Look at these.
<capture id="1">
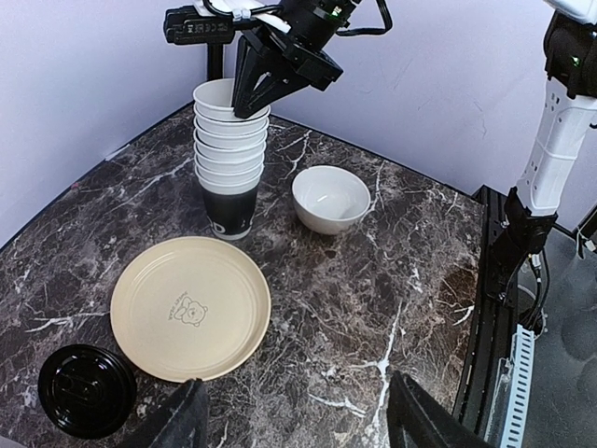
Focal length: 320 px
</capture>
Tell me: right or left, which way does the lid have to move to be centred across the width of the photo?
right
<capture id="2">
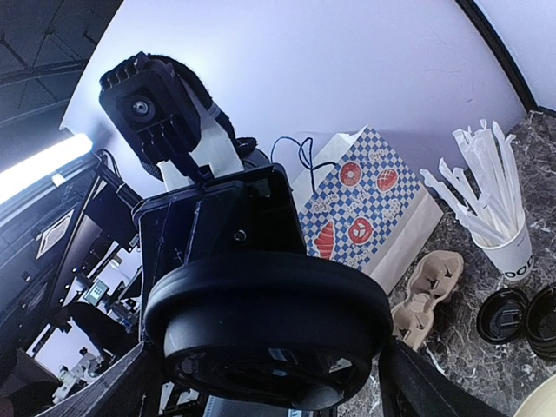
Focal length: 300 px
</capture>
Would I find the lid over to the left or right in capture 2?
right
